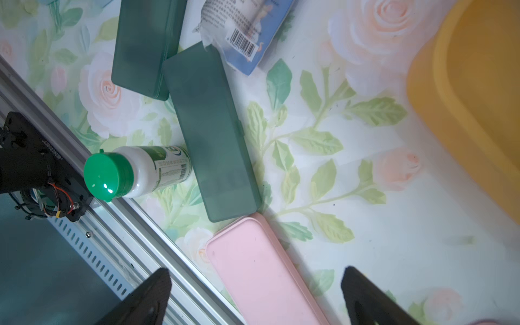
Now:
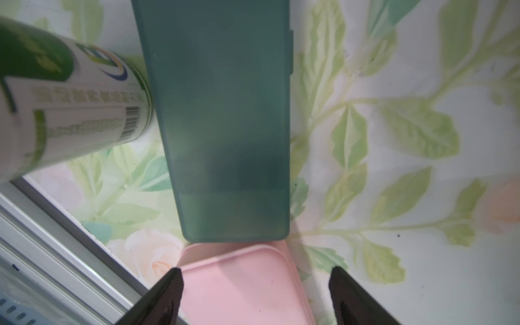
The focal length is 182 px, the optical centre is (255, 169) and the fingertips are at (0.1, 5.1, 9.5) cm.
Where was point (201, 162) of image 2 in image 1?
[212, 181]
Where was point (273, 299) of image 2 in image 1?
[258, 249]
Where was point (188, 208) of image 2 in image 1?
[210, 205]
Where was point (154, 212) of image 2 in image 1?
[196, 217]
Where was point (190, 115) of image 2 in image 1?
[205, 162]
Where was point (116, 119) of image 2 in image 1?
[178, 169]
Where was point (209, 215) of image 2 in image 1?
[219, 206]
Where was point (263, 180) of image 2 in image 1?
[240, 183]
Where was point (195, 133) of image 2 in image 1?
[207, 169]
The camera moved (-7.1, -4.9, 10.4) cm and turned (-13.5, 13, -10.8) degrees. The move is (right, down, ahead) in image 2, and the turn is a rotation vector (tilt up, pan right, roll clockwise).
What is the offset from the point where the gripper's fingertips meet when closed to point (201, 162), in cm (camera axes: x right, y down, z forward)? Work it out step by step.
In image 1: (212, 181)
Lens distortion: small
With the camera's turn undone = (212, 181) rotated by (13.5, -13, 10.8) degrees = (166, 124)
Parallax in y = 124 − 162 = -38 px
Pixels from centre = 124 − 169 = -45 px
Depth = (focal length × move down − pixels from centre × move ahead) / parallax = (182 × (-4.9) − (-45) × 10.4) / (-38) = (-891.8 − (-468)) / (-38) = -423.8 / (-38) = 11.2 cm
Right of the camera = (x − centre x) × depth / focal length = (201 − 255) × 11.2 / 182 = -3.3 cm
Down from the camera = (y − centre y) × depth / focal length = (162 − 169) × 11.2 / 182 = -0.4 cm
From the fingertips = (right, down, depth) − fingertips = (-3.3, -0.4, 11.2) − (0.1, 5.1, 9.5) = (-3.4, -5.5, 1.7) cm
Would the fingertips close on that exact spot? no
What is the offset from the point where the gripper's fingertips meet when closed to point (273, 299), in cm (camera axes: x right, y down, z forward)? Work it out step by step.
In image 1: (258, 249)
Lens distortion: small
With the camera's turn undone = (258, 249) rotated by (13.5, -13, 10.8) degrees = (207, 199)
Parallax in y = 199 − 299 = -100 px
Pixels from centre = 199 − 169 = 30 px
Depth = (focal length × move down − pixels from centre × move ahead) / parallax = (182 × (-4.9) − 30 × 10.4) / (-100) = (-891.8 − 312) / (-100) = -1203.8 / (-100) = 12.0 cm
Right of the camera ≈ 1.2 cm
Down from the camera ≈ 8.0 cm
From the fingertips = (right, down, depth) − fingertips = (1.2, 8.0, 12.0) − (0.1, 5.1, 9.5) = (1.1, 2.9, 2.5) cm
Would the fingertips close on that exact spot? no
